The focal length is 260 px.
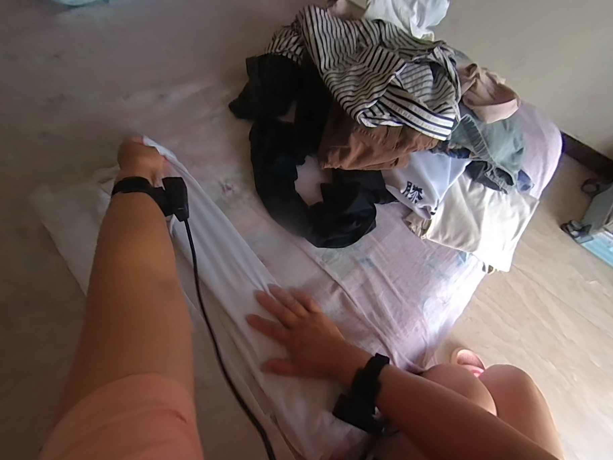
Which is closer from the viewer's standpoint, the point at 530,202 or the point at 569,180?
the point at 530,202

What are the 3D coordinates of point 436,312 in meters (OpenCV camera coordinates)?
(0.245, 0.154, 0.486)

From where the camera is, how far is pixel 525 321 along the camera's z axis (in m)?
0.969

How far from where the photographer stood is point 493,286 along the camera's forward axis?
1.016 meters

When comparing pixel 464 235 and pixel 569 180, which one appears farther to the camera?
pixel 569 180

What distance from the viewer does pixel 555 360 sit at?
921 millimetres

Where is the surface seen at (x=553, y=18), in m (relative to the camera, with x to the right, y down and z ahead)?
(1.101, -0.942, 1.152)

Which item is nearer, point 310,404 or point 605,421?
point 310,404

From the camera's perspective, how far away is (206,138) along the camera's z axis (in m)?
0.571

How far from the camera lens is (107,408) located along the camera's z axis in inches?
5.96

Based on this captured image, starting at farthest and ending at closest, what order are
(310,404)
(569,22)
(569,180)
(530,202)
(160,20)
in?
(569,180) → (569,22) → (160,20) → (530,202) → (310,404)

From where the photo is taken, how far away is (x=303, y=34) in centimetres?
58.8

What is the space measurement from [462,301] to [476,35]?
5.294ft

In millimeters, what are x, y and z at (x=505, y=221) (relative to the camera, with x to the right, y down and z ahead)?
(429, -18, 557)

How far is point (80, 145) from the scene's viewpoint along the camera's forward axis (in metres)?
0.554

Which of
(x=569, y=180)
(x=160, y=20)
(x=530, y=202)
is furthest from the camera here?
(x=569, y=180)

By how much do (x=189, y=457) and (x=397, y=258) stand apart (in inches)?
16.70

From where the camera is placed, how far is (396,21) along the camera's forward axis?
70.7 centimetres

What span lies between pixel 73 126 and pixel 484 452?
900mm

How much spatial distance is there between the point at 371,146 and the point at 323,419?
0.438 m

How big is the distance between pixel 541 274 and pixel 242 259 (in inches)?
48.63

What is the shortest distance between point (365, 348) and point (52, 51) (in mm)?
1040

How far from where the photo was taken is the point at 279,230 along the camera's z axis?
1.627 feet
